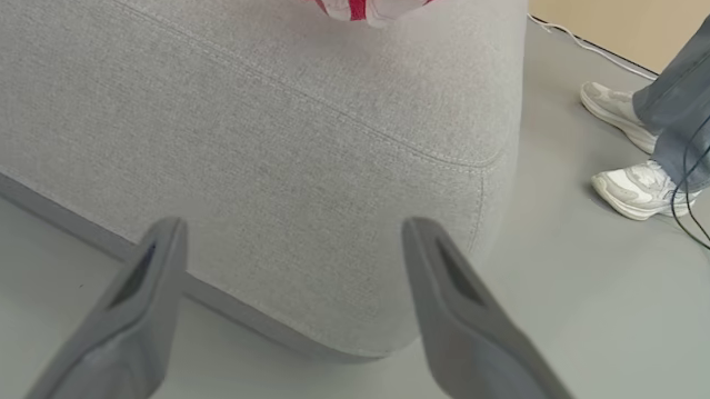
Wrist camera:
Looking through the camera, the point at <382, 362> is about 66.1 cm away.
Between the point at <682, 21> and the point at <308, 257>, the more distant from the lens is the point at <682, 21>.
The camera is separated from the point at <465, 365> by 8.7 cm.
The estimated depth of the point at <685, 103> from the camera is 119.0 cm.
